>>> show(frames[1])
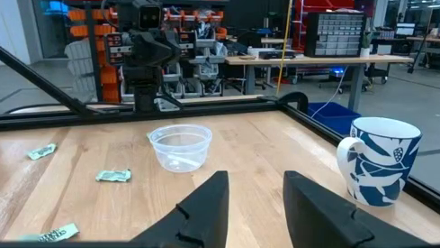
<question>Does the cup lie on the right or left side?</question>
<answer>right</answer>
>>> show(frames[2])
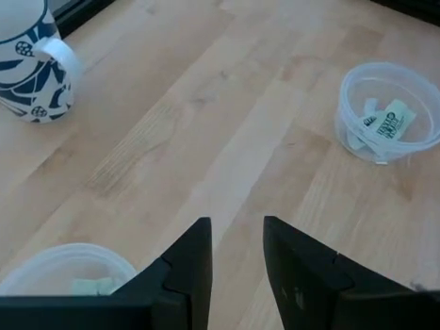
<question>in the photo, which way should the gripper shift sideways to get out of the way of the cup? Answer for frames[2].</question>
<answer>right</answer>
